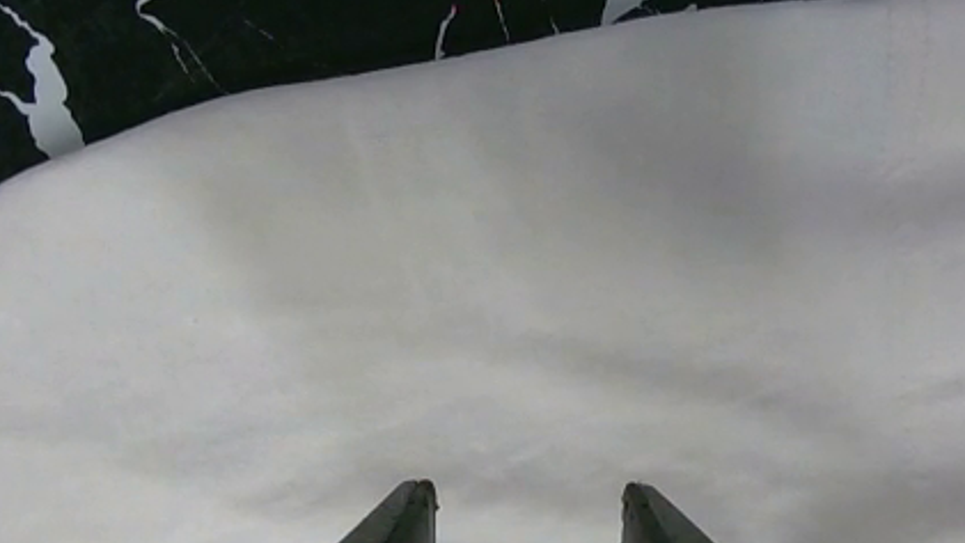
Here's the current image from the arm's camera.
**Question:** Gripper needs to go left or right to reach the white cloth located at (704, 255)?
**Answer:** right

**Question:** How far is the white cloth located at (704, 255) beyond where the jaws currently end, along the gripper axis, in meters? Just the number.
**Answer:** 0.061

